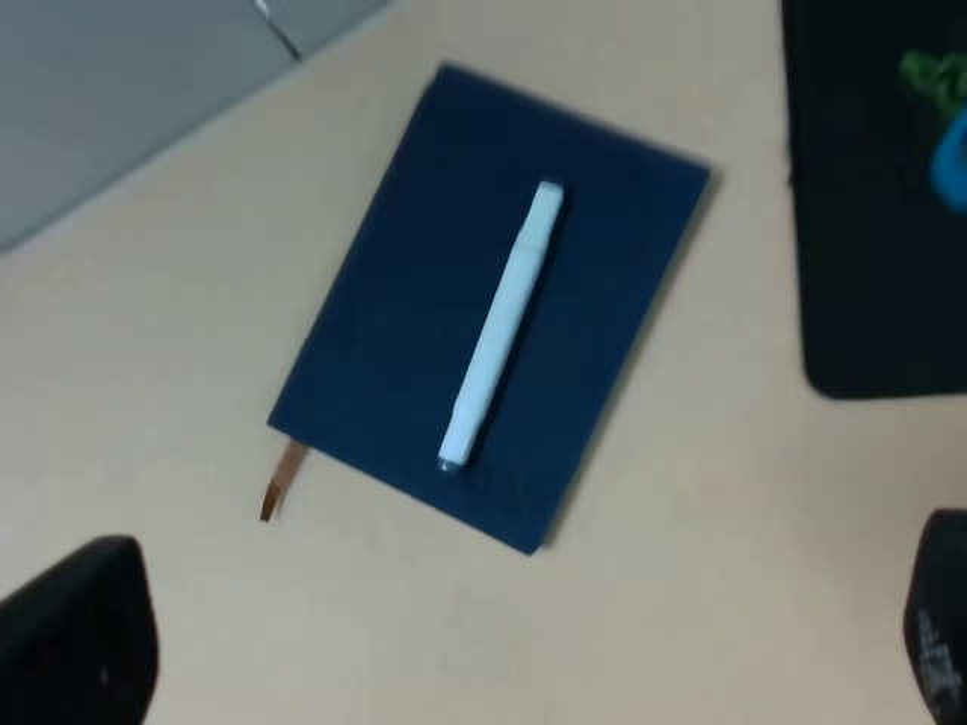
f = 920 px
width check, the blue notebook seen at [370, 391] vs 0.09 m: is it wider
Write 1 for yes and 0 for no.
1
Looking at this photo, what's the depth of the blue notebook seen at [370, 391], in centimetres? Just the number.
47.5
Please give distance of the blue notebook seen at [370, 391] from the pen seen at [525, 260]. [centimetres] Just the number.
10.4
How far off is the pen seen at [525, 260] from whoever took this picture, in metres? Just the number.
0.463
